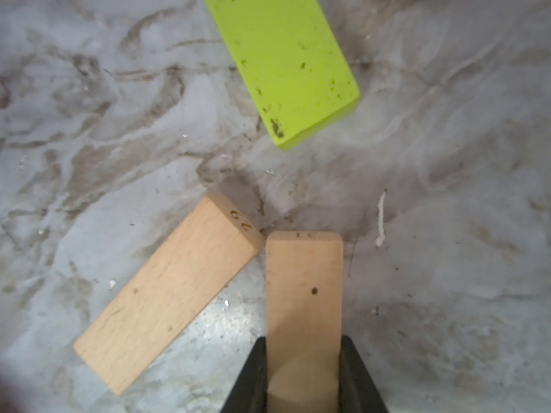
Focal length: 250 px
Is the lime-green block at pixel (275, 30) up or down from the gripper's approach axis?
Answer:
In the gripper's frame, pointing straight at the lime-green block at pixel (275, 30) requires the gripper to move up.
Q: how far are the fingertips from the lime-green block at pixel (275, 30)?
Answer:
The gap from the gripper tips to the lime-green block is around 102 mm.
